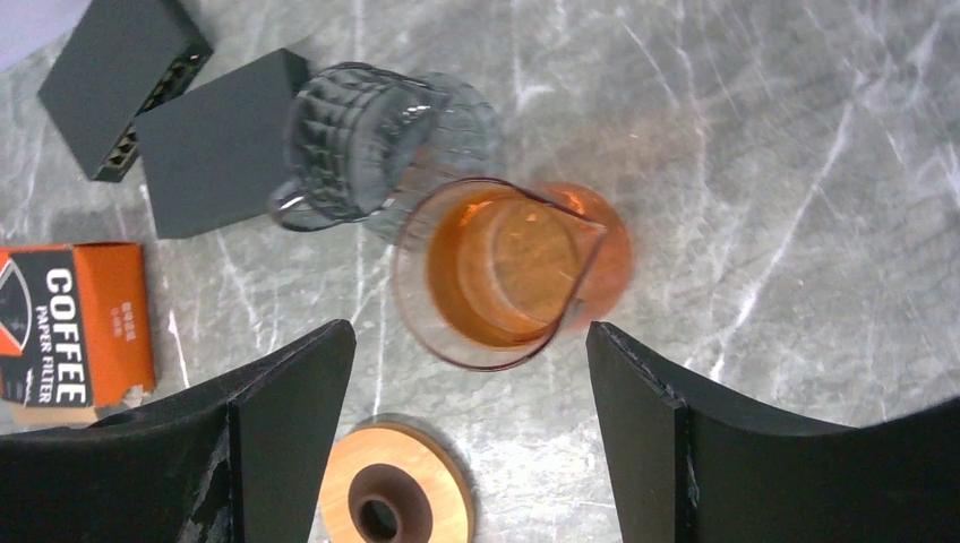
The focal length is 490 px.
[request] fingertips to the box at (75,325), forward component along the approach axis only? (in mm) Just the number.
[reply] 134
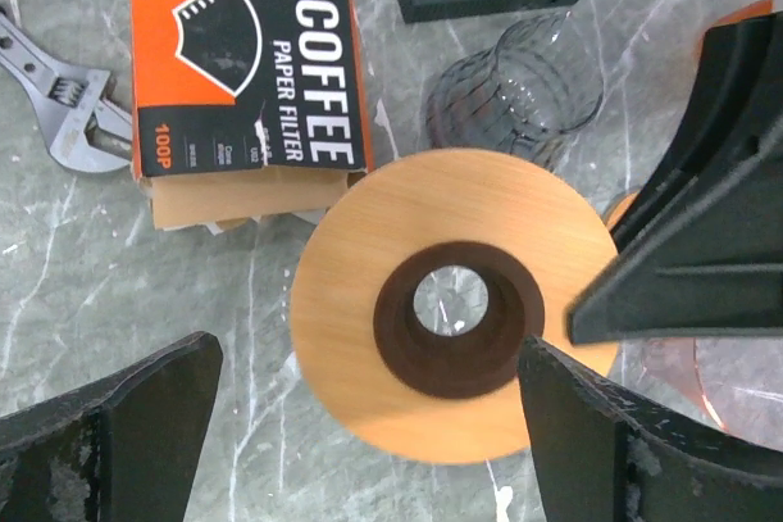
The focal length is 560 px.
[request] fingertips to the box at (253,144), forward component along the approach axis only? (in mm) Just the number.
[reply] 184
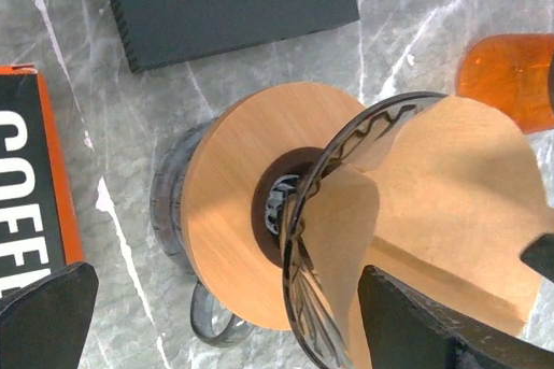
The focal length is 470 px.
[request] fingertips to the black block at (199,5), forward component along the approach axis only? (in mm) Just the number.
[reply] 185
